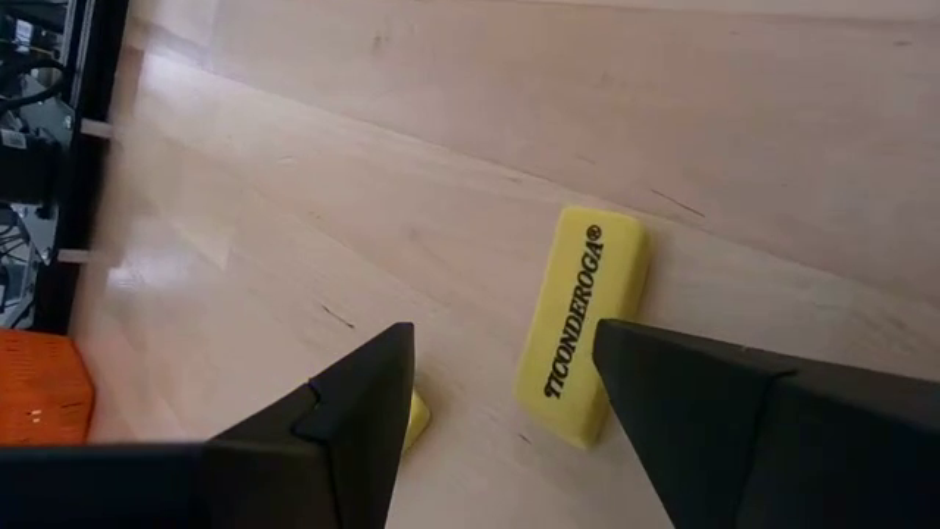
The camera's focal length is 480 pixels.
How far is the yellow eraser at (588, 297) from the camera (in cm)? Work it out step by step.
Real size ≈ 5.4 cm
Opposite edges: (552, 431), (612, 211)
Size in pixels = √((612 − 552)² + (431 − 211)²) = 228 px
Distance = focal length × real size ÷ size in pixels = 480 × 5.4 ÷ 228 = 11.4 cm
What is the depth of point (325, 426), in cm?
6.3
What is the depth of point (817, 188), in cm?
8.9
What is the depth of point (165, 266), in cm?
28.7
